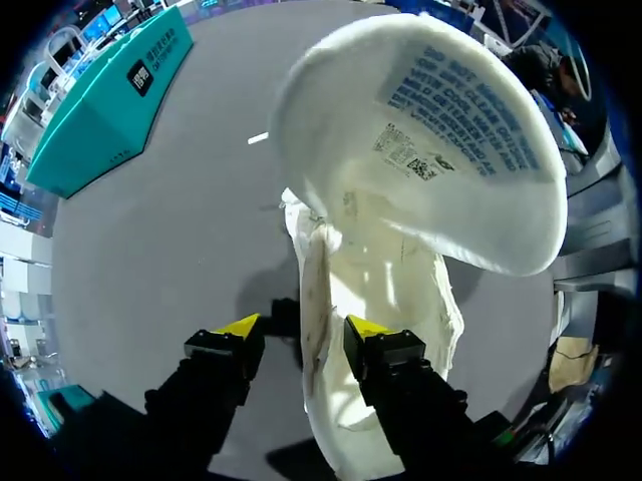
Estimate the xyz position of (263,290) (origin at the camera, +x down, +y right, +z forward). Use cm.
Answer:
(4.3, -4.4, 17.5)

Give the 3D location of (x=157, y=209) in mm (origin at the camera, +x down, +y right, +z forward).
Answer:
(-34, -177, 191)

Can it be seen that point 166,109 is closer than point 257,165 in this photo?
No

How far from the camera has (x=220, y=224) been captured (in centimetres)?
18.7

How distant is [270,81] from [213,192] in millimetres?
177

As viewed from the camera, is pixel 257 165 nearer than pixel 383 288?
No

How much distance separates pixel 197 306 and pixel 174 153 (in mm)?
184

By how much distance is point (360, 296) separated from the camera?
0.528 ft

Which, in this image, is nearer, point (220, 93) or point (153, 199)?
point (153, 199)

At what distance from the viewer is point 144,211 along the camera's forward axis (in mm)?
191

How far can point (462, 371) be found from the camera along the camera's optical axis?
0.503ft

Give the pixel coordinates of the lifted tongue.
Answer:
(421, 130)

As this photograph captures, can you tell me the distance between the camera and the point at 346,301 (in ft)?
0.517

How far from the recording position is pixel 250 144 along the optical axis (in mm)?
204

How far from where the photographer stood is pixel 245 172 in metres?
0.197

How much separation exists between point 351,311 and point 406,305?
0.049 meters

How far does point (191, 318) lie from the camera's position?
0.555 ft

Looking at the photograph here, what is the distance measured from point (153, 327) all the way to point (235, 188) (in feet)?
0.575
